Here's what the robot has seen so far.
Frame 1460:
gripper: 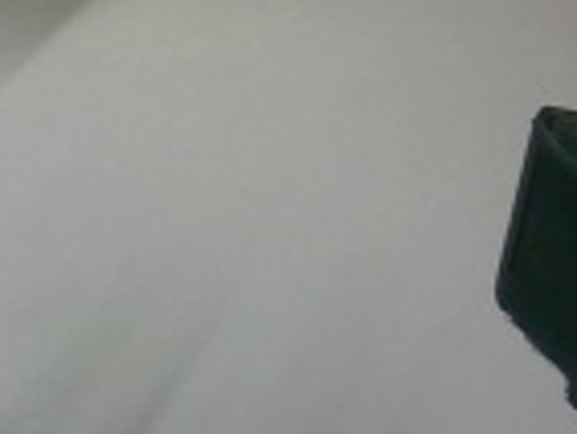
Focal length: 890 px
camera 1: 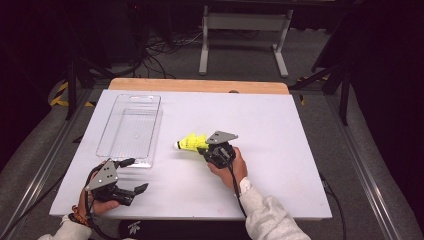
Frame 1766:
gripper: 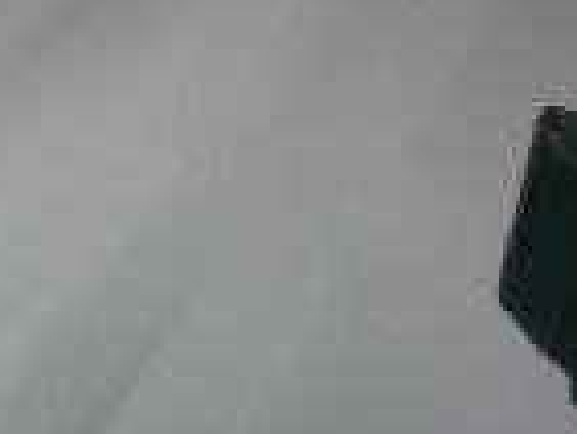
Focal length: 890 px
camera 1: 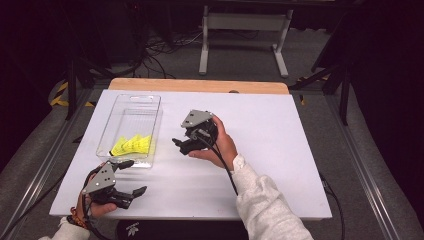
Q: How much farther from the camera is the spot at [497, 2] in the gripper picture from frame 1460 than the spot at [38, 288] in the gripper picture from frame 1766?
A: 7.3 cm.
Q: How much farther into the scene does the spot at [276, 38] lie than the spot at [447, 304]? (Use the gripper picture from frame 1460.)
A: 5.0 cm.
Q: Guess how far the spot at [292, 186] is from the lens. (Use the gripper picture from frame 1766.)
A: 19.6 cm.
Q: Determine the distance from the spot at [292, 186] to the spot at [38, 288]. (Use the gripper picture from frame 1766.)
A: 5.9 cm.
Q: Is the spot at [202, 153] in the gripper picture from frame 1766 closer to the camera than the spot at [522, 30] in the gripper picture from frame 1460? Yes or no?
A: Yes.
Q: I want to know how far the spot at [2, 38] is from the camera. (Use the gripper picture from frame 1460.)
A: 21.9 cm.
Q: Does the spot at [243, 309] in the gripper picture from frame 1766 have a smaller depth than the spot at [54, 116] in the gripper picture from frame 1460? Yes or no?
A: Yes.
